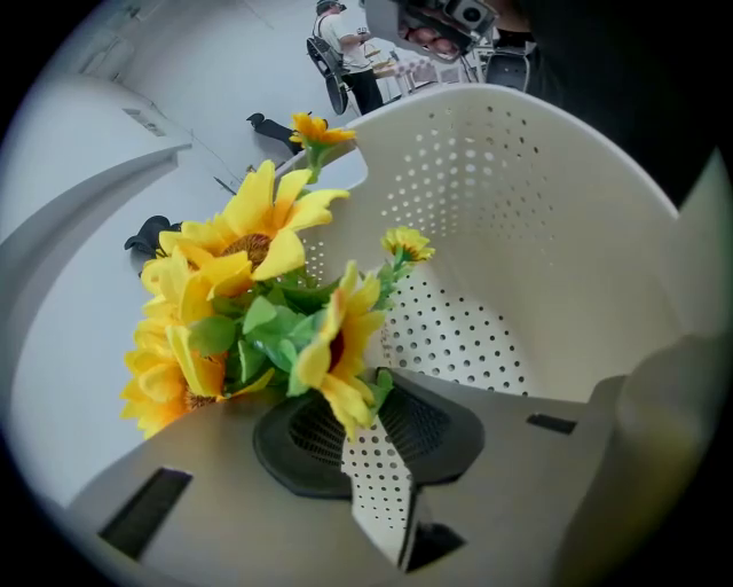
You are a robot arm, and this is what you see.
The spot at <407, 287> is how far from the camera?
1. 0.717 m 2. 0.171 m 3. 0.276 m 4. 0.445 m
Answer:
2. 0.171 m
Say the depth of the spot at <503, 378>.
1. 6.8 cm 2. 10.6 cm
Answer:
2. 10.6 cm
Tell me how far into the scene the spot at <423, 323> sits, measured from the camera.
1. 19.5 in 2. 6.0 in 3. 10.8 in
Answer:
2. 6.0 in
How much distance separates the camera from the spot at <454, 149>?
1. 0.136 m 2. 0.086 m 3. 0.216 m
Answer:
2. 0.086 m
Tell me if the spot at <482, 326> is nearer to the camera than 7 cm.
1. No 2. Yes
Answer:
1. No
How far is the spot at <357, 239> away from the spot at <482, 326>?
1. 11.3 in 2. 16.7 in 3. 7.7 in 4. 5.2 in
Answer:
4. 5.2 in
